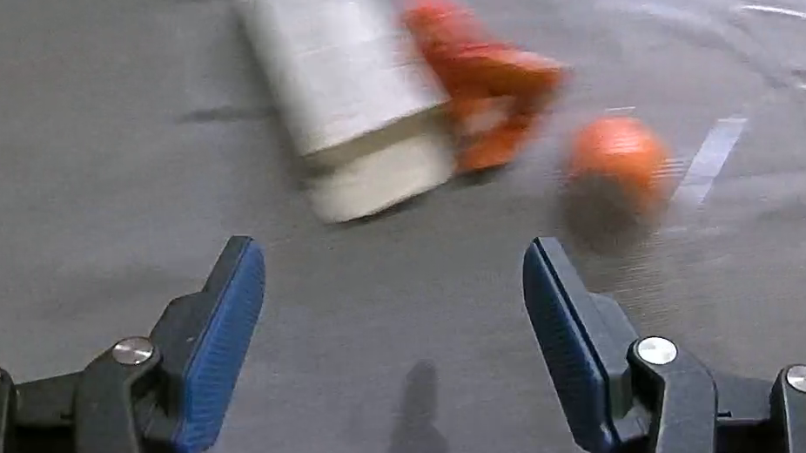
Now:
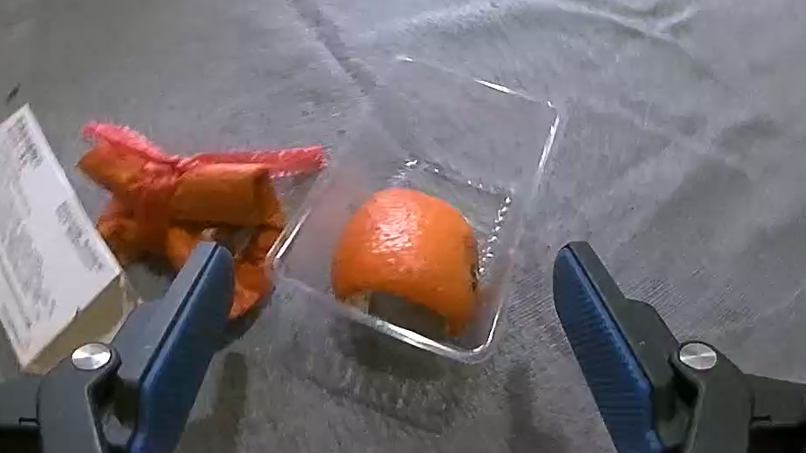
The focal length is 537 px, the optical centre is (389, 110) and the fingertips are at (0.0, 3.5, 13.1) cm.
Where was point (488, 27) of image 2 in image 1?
[683, 33]
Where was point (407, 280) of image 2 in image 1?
[635, 177]
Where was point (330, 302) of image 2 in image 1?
[555, 180]
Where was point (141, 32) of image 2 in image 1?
out of view
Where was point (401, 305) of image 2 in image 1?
[617, 194]
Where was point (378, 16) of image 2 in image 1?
out of view
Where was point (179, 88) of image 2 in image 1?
out of view
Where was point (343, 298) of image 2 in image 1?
[573, 175]
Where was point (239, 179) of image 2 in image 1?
[534, 69]
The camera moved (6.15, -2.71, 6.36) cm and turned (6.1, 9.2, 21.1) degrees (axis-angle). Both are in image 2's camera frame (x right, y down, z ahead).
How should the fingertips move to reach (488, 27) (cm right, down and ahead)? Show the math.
Same point in image 1: (683, 33)
Lens distortion: too large to triangulate
Depth by eye ≈ 24.4 cm
Right of the camera ≈ 4.6 cm
Down from the camera ≈ -3.9 cm
From the fingertips = (right, down, depth) − fingertips = (4.6, -3.9, 24.4) − (0.0, 3.5, 13.1) = (4.6, -7.4, 11.3) cm
Is that point where the fingertips would close? no
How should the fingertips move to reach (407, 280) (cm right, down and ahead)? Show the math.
Same point in image 1: (635, 177)
Lens distortion: too large to triangulate
Depth by eye ≈ 13.0 cm
Right of the camera ≈ 0.5 cm
Down from the camera ≈ 4.3 cm
From the fingertips = (right, down, depth) − fingertips = (0.5, 4.3, 13.0) − (0.0, 3.5, 13.1) = (0.5, 0.8, -0.1) cm
Is that point where the fingertips would close? yes
